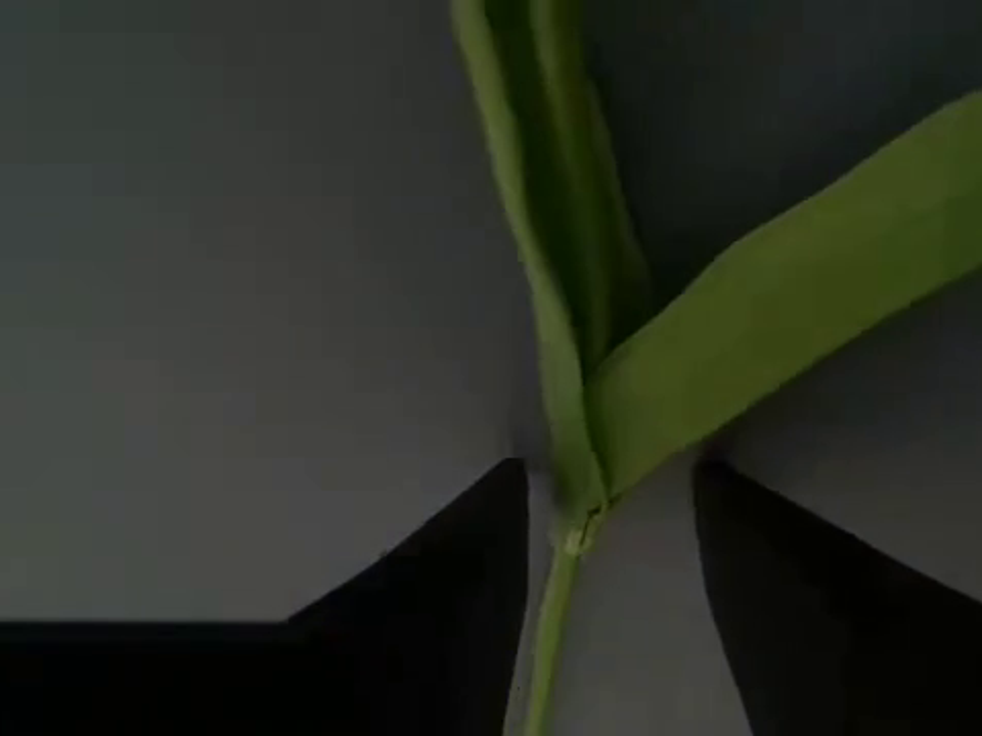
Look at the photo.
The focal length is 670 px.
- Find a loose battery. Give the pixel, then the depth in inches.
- I can't tell, because I don't see any loose battery.
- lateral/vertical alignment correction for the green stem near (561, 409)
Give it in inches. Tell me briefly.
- The move is 0.4 inches left and 0.7 inches up.
